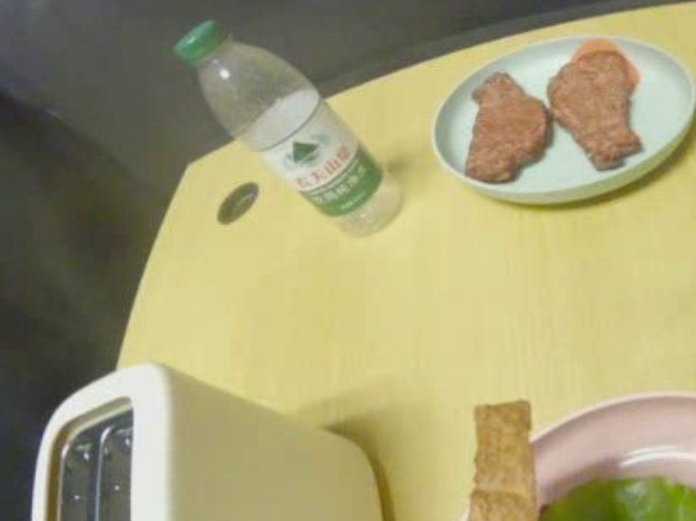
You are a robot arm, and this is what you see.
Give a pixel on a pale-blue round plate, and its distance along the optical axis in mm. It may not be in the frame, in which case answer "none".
(661, 110), 366 millimeters
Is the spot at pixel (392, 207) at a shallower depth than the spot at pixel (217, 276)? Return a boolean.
True
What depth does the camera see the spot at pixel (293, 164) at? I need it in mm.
392 millimeters.
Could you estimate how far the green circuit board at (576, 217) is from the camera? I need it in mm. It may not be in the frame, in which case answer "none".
none
